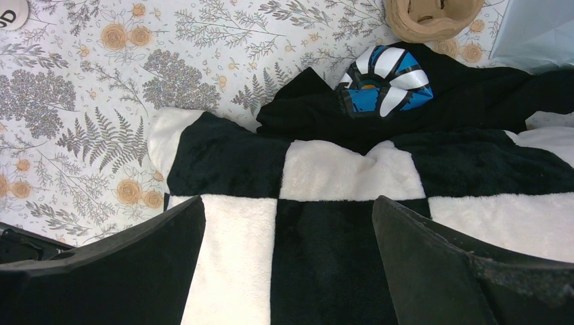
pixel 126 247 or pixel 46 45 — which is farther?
pixel 46 45

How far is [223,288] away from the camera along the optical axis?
291 mm

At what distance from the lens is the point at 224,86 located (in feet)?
1.45

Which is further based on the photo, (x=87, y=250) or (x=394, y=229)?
(x=394, y=229)

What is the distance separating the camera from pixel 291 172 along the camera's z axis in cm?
30.8

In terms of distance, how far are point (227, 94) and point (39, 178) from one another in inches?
13.00

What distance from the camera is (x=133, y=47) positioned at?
443 mm

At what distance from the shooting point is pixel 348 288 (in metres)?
0.27

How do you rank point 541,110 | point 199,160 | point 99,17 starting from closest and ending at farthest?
1. point 199,160
2. point 541,110
3. point 99,17

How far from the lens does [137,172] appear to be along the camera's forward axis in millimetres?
455

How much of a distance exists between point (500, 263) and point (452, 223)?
22.6cm

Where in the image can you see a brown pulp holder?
(433, 17)

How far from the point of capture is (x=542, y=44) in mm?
351

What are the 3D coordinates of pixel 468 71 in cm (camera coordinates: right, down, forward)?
(25.2, -13.3, 40.9)

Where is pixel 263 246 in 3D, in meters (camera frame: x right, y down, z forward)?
(-0.026, 0.079, 0.289)

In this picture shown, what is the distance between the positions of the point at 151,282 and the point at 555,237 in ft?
1.04

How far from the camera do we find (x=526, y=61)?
393 millimetres

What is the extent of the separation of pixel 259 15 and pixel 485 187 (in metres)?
0.37
